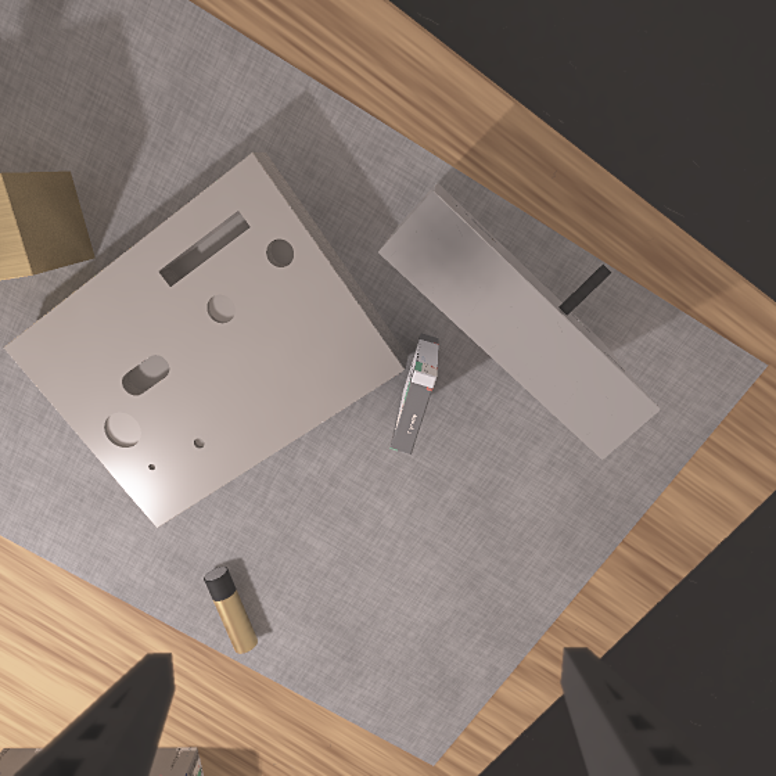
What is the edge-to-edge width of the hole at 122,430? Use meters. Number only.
0.025
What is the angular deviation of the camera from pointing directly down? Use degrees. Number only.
19
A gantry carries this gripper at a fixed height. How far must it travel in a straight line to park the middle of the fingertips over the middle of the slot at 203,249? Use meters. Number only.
0.134
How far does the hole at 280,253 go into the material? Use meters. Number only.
0.011
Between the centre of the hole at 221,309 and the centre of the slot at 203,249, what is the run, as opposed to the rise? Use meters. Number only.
0.036
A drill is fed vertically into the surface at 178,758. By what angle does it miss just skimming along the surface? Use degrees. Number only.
0
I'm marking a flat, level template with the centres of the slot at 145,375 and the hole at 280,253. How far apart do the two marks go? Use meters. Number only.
0.119
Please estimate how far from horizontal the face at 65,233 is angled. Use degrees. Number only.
90
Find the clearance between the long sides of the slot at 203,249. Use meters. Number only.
0.011
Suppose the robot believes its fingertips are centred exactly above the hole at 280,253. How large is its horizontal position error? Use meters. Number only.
0.089
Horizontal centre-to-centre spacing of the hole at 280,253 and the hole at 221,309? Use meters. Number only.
0.051
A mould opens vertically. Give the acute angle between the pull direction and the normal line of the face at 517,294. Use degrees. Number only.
0
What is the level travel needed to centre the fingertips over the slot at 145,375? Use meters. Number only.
0.184
